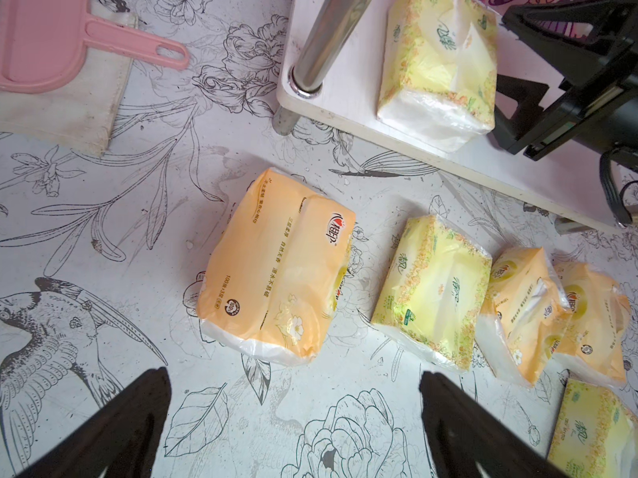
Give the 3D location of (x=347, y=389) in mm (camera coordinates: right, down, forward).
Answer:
(25, 135, 262)

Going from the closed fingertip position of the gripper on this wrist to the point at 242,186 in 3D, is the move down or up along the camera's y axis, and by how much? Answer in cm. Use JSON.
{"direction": "up", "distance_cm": 9.6}

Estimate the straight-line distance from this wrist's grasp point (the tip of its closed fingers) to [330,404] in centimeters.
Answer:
18.4

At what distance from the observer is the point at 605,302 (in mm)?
380

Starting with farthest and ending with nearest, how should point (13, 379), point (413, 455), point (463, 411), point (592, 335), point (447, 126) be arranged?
point (592, 335) → point (413, 455) → point (447, 126) → point (13, 379) → point (463, 411)

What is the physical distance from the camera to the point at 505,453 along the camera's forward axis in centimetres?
6.6

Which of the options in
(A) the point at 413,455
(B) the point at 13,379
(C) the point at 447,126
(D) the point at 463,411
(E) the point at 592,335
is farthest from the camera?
(E) the point at 592,335

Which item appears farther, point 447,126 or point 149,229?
point 447,126

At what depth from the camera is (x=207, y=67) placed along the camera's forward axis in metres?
0.254

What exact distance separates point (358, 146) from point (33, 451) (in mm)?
363

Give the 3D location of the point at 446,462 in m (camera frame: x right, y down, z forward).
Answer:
(0.039, 0.064, 0.087)

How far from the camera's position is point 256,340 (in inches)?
7.59

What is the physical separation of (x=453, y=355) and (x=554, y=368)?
229 millimetres

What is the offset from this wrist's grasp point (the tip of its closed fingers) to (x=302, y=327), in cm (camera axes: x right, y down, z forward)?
(-0.5, 1.4, 11.0)

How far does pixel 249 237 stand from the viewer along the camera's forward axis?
20.4cm

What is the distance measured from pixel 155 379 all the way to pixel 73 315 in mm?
162

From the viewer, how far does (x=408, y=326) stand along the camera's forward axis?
25.8 centimetres

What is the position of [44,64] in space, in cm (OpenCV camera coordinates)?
(-21.5, -12.8, 18.9)

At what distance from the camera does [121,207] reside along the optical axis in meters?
0.205

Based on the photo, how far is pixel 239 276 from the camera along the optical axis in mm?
196

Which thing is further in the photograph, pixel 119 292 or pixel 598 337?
pixel 598 337

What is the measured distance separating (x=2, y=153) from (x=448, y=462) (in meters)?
0.312

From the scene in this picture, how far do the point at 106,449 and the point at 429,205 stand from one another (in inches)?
13.87

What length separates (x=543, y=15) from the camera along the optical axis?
211 millimetres

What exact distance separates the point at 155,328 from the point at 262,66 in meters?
0.260

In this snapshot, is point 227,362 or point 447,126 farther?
point 447,126

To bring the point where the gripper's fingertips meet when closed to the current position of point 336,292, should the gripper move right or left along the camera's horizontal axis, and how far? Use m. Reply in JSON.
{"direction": "right", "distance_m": 0.022}
